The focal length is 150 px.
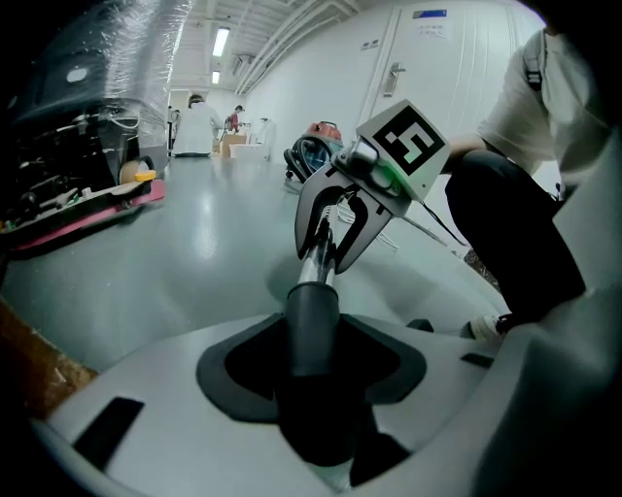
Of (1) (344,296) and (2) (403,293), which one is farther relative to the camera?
(2) (403,293)

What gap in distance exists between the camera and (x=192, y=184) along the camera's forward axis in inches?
20.52

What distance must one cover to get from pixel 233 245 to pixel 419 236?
2.924ft

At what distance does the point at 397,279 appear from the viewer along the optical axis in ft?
1.117

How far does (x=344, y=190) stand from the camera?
0.160 m

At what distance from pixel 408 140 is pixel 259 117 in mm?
4383

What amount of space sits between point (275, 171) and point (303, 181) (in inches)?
28.34

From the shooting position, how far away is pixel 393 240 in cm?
54.6

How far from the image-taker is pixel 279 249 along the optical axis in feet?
1.051

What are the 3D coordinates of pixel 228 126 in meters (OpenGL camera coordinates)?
(-2.303, 3.367, -3.129)

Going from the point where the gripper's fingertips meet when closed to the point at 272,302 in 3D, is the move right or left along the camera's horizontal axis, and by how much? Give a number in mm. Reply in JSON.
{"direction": "left", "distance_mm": 65}

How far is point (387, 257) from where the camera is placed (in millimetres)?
418

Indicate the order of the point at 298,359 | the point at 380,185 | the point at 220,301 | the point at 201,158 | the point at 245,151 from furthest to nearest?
the point at 245,151 → the point at 201,158 → the point at 220,301 → the point at 380,185 → the point at 298,359

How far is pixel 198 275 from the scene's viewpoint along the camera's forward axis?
20.7 cm

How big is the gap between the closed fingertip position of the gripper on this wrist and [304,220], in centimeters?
9.6

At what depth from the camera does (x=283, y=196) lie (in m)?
0.640

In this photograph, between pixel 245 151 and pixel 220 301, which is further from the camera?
pixel 245 151

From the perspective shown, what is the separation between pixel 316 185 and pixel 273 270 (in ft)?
0.575

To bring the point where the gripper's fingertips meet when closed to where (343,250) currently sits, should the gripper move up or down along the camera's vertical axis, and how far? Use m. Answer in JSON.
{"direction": "up", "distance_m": 0.047}

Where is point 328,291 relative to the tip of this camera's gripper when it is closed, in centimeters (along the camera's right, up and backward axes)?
(0.6, 1.5, -0.5)

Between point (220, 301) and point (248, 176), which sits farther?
point (248, 176)

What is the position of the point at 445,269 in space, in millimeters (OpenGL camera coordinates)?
(551, -98, -466)

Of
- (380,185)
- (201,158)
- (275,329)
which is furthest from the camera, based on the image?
(201,158)

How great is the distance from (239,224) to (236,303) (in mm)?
235

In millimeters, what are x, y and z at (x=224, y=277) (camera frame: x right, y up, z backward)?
(-145, -54, -221)

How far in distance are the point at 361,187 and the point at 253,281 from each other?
0.698 feet

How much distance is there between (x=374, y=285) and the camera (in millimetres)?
299
